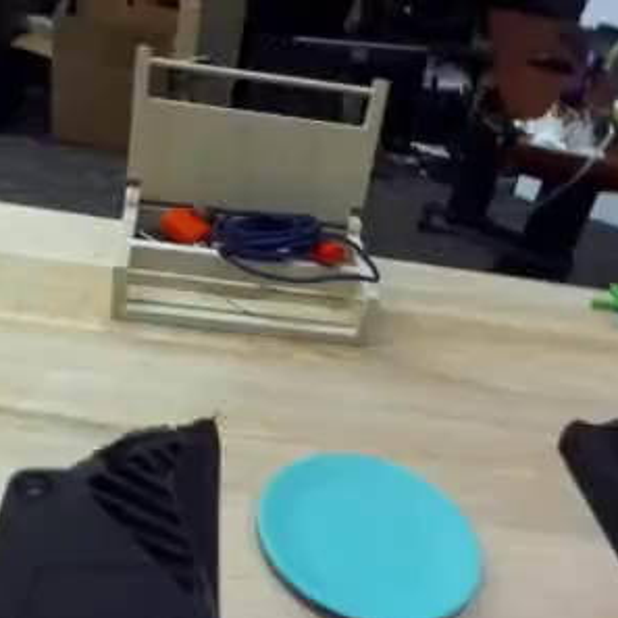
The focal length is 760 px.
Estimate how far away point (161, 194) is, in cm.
59.1
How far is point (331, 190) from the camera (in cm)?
58.8
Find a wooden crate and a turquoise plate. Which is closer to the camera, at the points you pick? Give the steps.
Wooden crate: at (248, 198), depth ≈ 59.2 cm
Turquoise plate: at (369, 544), depth ≈ 38.8 cm
Comparison: 38.8 < 59.2
Closer to the camera: turquoise plate
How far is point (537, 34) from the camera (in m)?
2.17
